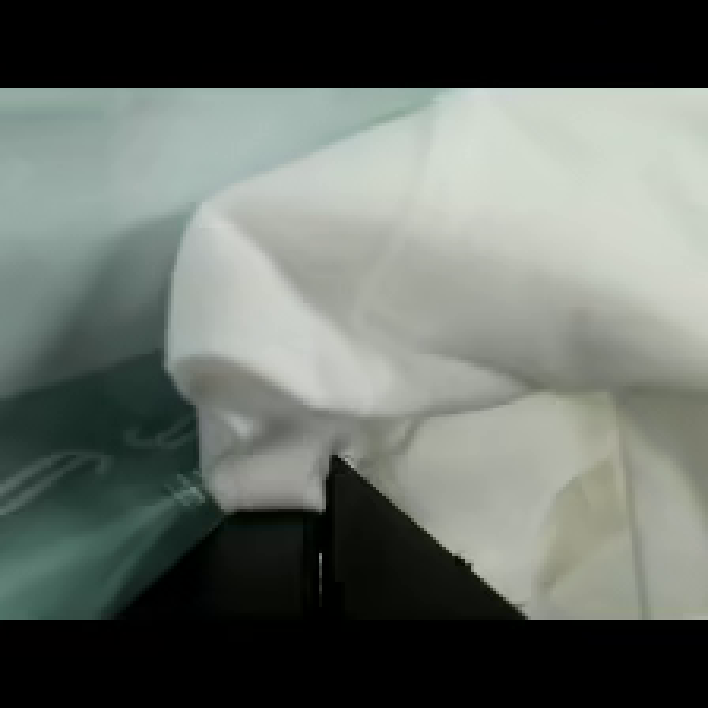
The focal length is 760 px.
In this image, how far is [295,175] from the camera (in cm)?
13.6

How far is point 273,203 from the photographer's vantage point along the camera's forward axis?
133 millimetres
